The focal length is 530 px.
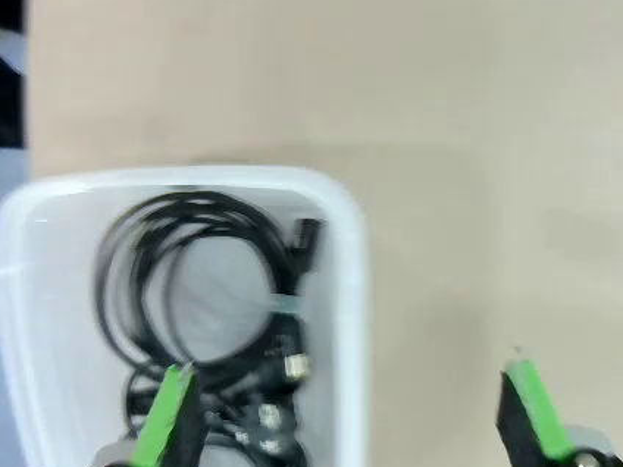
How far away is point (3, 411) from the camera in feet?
4.869

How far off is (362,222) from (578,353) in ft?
0.620

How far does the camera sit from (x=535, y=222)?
34.3 centimetres

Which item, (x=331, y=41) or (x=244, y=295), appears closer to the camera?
(x=331, y=41)

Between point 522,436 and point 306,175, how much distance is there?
165mm

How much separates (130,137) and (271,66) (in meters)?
0.115

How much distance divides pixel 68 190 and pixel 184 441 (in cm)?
18.8

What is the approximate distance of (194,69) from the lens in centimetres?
35.7

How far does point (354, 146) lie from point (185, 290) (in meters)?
0.157

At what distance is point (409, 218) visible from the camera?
0.354m

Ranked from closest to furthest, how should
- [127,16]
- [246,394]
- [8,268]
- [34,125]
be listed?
1. [8,268]
2. [246,394]
3. [127,16]
4. [34,125]

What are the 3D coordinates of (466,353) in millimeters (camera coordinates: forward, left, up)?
(365, -110, -86)

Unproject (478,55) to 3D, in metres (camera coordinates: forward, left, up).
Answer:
(0.330, -0.110, 0.120)

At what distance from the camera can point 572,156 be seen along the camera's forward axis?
1.090 ft

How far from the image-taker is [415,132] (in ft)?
1.130

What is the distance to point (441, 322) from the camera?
0.363 meters

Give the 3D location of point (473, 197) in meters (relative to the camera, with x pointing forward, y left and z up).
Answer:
(0.346, -0.109, 0.024)

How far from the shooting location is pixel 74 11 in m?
0.361

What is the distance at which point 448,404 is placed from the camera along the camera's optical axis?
0.373m

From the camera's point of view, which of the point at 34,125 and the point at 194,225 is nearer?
the point at 194,225

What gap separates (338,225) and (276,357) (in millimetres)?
115

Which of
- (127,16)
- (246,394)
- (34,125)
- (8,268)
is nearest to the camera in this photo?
(8,268)

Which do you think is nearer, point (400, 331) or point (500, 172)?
point (500, 172)
